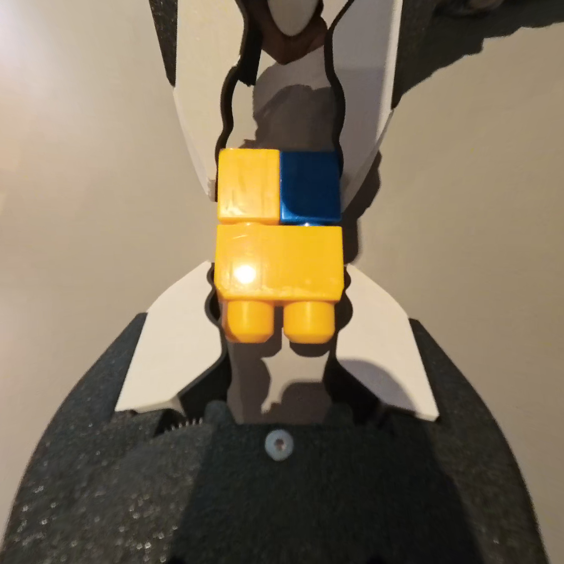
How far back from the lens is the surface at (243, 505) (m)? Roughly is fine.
0.04 m
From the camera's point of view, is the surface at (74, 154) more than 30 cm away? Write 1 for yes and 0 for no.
0
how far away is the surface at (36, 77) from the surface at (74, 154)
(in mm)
99 mm
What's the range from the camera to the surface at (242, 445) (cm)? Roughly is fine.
5 cm
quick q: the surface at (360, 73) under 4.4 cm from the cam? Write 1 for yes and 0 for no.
0
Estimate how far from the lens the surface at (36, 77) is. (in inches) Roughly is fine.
9 in
